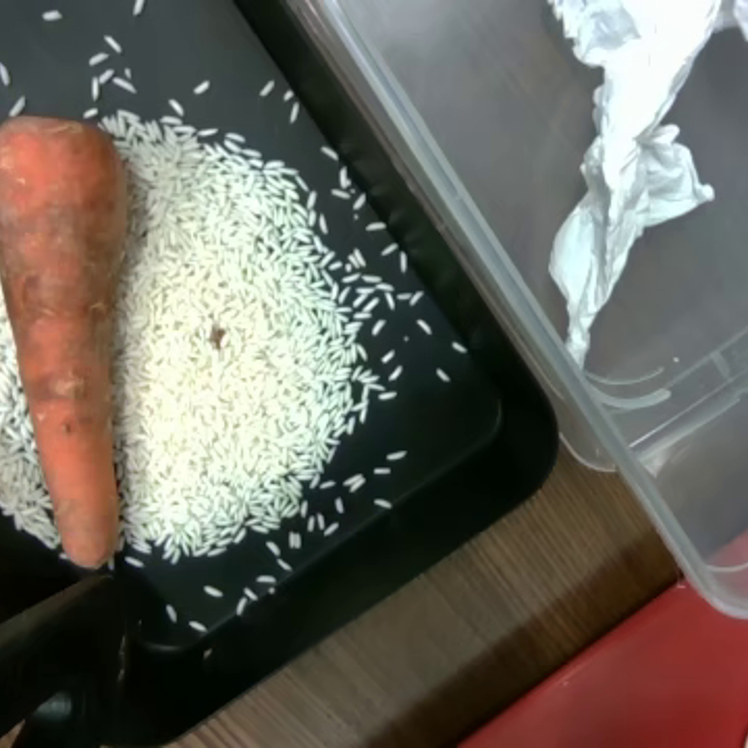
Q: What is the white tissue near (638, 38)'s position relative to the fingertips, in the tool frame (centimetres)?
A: right: 5.5, then up: 7.4, then forward: 15.7
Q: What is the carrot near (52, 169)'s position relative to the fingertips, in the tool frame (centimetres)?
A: left: 11.1, then up: 4.2, then forward: 11.9
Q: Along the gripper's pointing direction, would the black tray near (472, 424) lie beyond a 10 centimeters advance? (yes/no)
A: Yes
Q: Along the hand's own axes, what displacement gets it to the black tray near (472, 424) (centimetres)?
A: right: 0.6, then down: 5.7, then forward: 15.1
